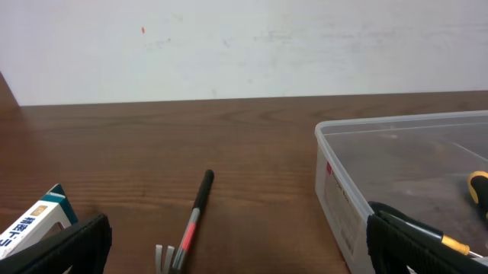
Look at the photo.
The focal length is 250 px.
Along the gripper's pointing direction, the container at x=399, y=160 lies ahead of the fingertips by 23.5 centimeters.
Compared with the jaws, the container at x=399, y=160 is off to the right.
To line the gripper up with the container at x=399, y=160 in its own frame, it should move 22.3 centimeters to the right and 11.5 centimeters down.
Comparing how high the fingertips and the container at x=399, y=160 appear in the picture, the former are lower.
